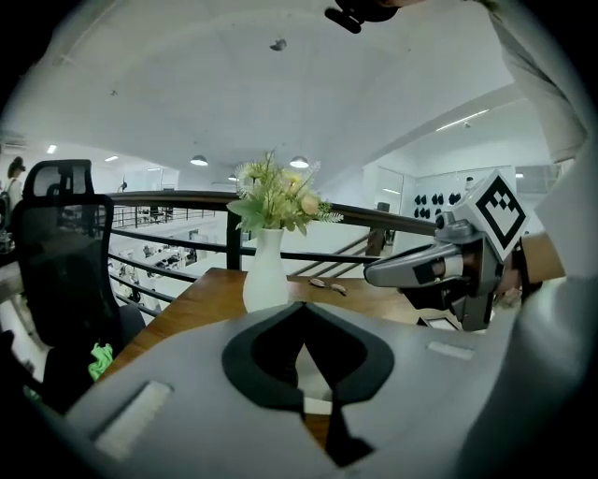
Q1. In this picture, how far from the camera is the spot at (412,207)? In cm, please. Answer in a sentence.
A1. Measured from the camera, the spot at (412,207) is 327.0 cm away.

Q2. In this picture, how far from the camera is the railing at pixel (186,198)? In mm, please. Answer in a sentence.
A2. The railing at pixel (186,198) has a depth from the camera of 479 mm.

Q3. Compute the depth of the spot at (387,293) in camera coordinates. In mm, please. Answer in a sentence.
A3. The estimated depth of the spot at (387,293) from the camera is 437 mm.

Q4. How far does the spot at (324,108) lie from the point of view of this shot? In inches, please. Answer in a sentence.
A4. The distance from the camera to the spot at (324,108) is 96.6 in.

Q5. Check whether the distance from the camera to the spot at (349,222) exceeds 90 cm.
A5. No.

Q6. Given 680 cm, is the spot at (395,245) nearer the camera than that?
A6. Yes.

